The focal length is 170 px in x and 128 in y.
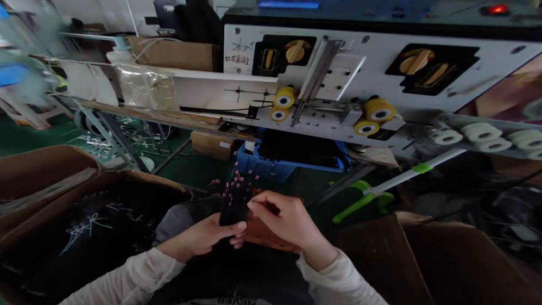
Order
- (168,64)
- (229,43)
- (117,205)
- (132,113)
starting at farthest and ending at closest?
(117,205), (132,113), (168,64), (229,43)

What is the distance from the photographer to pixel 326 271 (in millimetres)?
243

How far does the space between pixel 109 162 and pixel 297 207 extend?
1.56 meters

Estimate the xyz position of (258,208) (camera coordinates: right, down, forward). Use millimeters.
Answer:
(-21, 116, 262)

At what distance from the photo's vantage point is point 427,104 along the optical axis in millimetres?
378

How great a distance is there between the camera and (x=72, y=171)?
993 millimetres

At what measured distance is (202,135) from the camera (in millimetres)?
1152

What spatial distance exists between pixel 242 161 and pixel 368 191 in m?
0.85

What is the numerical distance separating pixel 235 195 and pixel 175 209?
1.251ft

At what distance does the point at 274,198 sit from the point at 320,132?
26.8cm

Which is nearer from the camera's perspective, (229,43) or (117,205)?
(229,43)

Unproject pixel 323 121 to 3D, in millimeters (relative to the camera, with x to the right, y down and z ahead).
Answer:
(111, -91, 429)

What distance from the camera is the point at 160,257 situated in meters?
0.21

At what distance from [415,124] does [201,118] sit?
1.677 feet

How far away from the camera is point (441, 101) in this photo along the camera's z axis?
0.37 meters

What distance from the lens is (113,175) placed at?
0.73 m

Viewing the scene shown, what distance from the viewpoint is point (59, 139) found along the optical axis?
131.0cm

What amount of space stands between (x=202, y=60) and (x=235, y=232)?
46.4cm

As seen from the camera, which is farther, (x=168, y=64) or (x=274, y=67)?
(x=168, y=64)

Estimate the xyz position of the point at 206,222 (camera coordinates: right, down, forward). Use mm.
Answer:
(-109, 159, 264)

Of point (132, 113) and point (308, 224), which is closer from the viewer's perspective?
point (308, 224)

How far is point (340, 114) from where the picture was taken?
0.37 m

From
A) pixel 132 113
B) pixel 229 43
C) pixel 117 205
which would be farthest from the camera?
pixel 117 205
